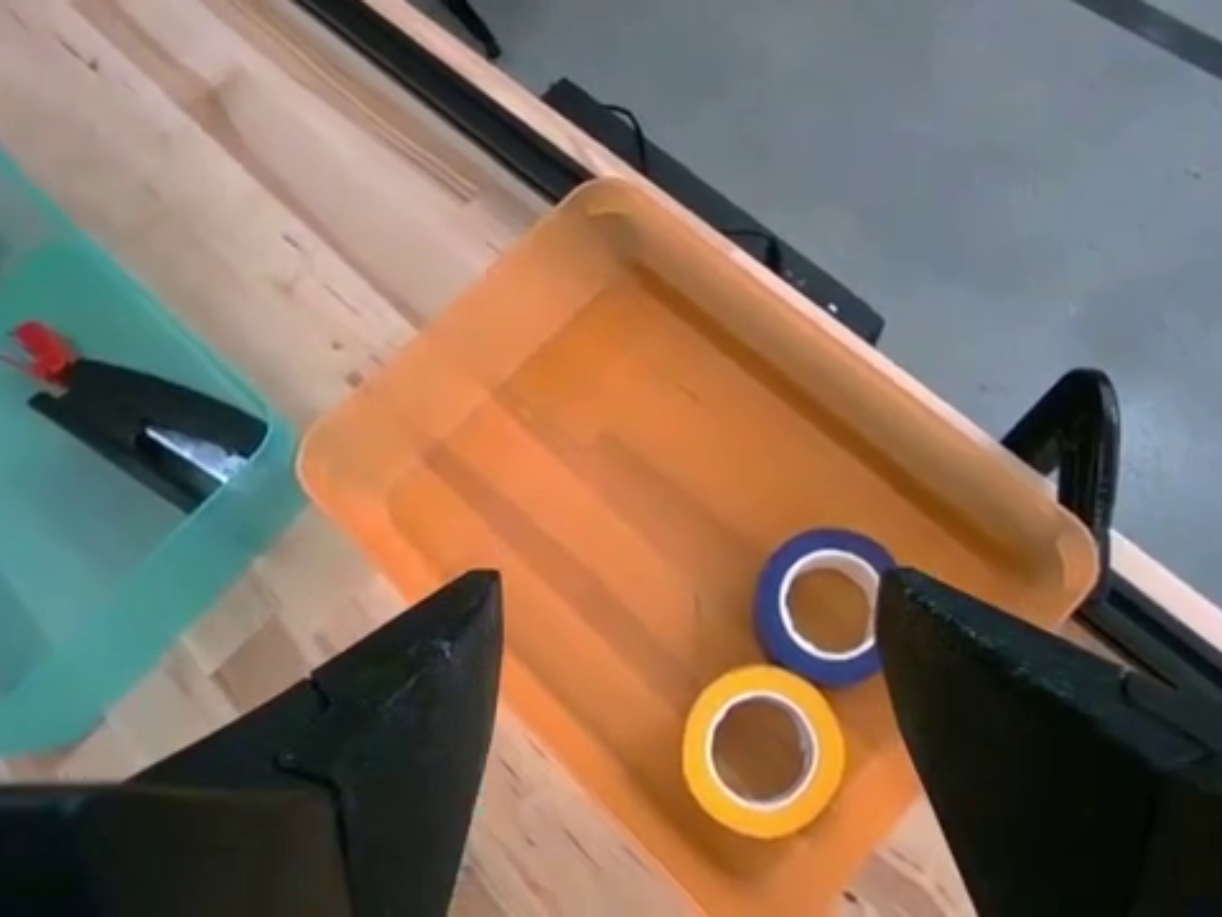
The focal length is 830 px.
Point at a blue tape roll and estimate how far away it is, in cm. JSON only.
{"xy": [826, 548], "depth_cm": 33.9}
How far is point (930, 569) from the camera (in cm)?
35.2
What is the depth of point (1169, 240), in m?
1.344
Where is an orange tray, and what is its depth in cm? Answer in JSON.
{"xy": [627, 419], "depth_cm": 38.9}
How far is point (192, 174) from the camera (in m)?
0.466
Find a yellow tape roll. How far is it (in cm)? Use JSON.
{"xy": [775, 816], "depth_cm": 30.2}
